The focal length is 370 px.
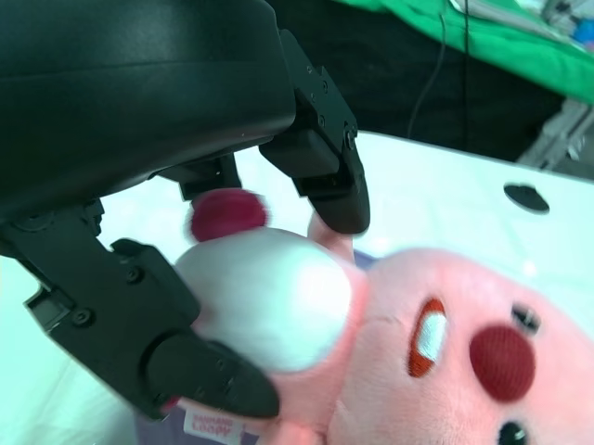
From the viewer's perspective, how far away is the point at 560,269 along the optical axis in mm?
372

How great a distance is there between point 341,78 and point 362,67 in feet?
0.145

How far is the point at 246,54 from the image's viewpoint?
7.7cm

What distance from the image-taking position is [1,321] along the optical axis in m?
0.212

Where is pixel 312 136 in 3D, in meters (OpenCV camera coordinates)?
(0.003, -0.028, 0.120)

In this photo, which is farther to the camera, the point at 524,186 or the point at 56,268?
the point at 524,186

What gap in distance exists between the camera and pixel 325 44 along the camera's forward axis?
67.3 cm

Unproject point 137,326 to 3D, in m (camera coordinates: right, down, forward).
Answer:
(-0.038, 0.024, 0.084)

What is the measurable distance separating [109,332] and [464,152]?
837 mm

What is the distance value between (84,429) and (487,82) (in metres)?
0.789

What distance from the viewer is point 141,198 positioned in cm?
30.6

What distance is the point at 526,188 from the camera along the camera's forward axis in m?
0.478

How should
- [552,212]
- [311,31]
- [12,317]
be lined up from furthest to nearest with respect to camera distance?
[311,31] → [552,212] → [12,317]

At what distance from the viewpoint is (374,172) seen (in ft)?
1.389

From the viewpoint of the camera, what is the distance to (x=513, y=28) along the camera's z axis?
71.5 centimetres

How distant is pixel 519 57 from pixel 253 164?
580 mm

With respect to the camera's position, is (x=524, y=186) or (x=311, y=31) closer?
(x=524, y=186)
